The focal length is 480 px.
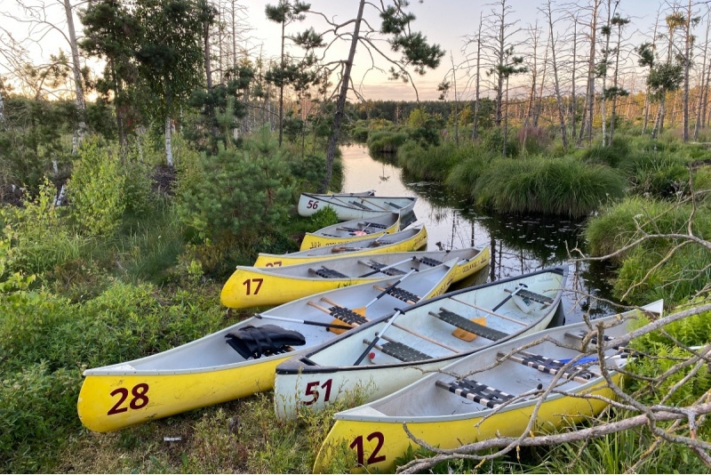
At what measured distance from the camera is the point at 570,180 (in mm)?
13336

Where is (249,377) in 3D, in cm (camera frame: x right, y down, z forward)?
(-103, 135, 465)

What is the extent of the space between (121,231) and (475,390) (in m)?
7.49

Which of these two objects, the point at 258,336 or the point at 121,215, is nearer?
the point at 258,336

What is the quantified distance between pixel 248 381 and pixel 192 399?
1.76 ft

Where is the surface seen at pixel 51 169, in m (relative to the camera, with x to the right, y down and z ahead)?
(-6.97, -1.56, 10.99)

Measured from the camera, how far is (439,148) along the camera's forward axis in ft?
71.4

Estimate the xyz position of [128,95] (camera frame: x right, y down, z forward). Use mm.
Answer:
(-4976, -3106, 10523)

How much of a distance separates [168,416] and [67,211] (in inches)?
273

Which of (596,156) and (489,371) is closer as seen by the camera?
(489,371)

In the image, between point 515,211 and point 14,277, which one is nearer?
point 14,277

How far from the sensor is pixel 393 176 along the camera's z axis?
23.9m

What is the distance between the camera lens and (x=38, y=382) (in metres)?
4.19

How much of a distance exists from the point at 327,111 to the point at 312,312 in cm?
895

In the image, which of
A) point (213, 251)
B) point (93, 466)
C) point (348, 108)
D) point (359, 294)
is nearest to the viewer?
point (93, 466)

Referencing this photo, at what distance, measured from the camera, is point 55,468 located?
3803 millimetres

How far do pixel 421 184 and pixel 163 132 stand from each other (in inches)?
417

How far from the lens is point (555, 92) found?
64.1ft

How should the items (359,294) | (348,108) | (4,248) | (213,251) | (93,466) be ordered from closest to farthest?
(93,466) < (4,248) < (359,294) < (213,251) < (348,108)

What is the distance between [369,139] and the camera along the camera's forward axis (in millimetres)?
39031

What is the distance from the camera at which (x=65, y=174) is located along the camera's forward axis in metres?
11.3

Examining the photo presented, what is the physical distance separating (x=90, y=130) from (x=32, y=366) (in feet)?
26.3

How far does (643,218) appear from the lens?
8.38 metres
